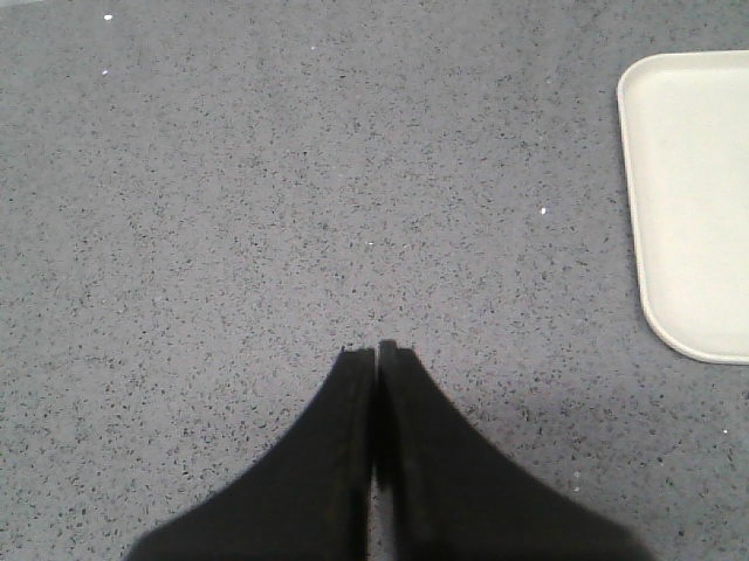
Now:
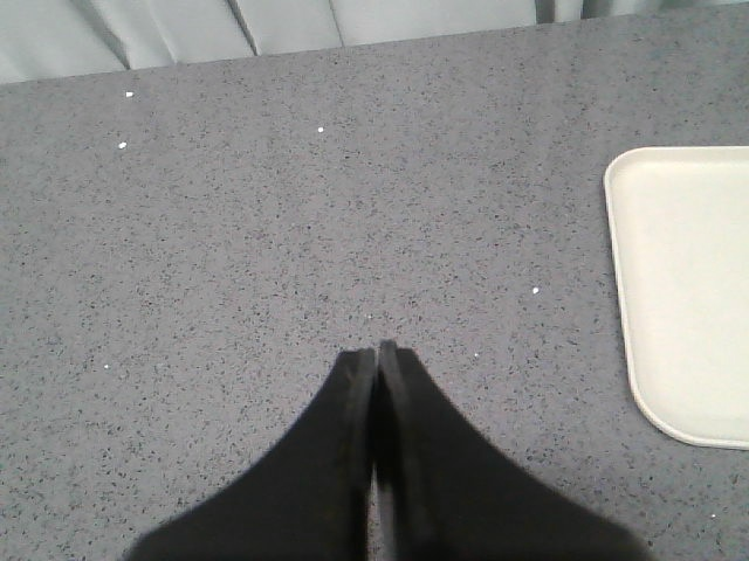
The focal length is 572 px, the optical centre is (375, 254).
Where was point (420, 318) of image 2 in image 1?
[423, 243]
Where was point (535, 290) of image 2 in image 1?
[543, 210]
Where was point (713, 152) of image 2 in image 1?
[734, 57]
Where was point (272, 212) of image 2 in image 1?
[265, 138]
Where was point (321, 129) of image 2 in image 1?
[313, 47]
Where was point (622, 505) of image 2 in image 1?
[631, 423]
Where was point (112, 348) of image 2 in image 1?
[108, 283]
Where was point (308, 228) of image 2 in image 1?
[304, 154]
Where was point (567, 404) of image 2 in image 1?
[575, 325]
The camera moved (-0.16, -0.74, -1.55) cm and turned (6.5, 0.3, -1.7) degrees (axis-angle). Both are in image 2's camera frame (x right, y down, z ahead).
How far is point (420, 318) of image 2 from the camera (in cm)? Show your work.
In image 1: (423, 243)
Lens distortion: small
With the camera's turn undone = (423, 243) rotated by (-6.5, -0.3, 1.7) degrees = (420, 309)
Disparity in y = 309 - 318 = -9 px, too small to triangulate
Depth ≈ 38.4 cm
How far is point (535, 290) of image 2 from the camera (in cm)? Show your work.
In image 1: (543, 210)
Lens distortion: small
With the camera's turn undone = (543, 210) rotated by (-6.5, -0.3, 1.7) degrees = (540, 280)
Disparity in y = 280 - 290 = -10 px
Pixels from centre = 280 - 254 = 26 px
Depth = (focal length · move down - pixels from centre · move ahead) / disparity = (572 · (-0.74) - 26 · (-1.55)) / (-10) = (-423.28 - (-40.3)) / (-10) = -382.98 / (-10) = 38.3 cm
